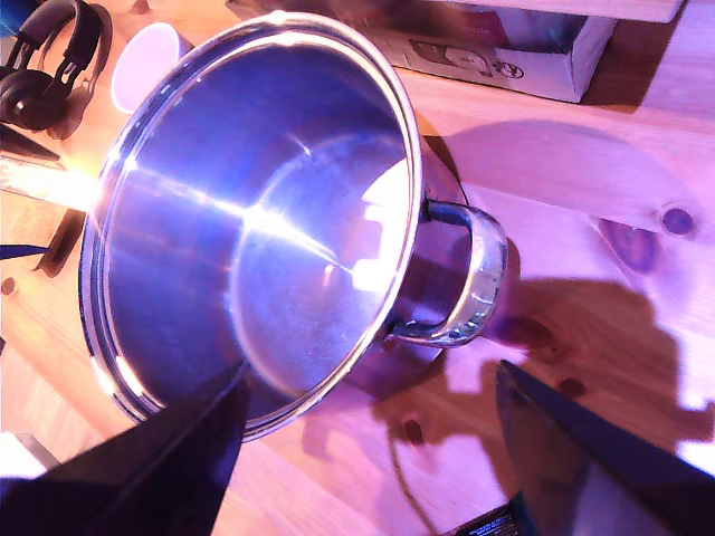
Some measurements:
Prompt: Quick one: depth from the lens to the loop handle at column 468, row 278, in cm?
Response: Depth: 22.3cm.

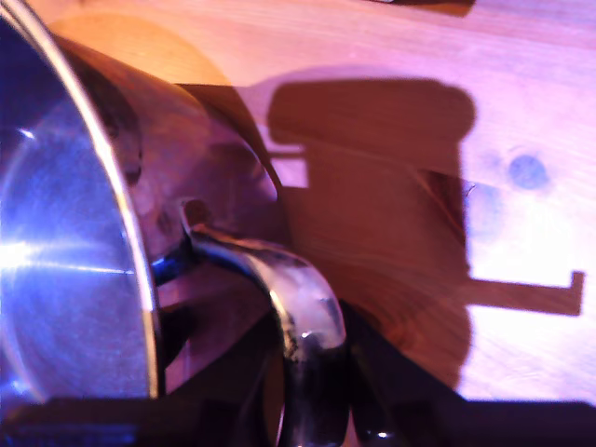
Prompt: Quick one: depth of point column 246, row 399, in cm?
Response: Depth: 7.9cm.

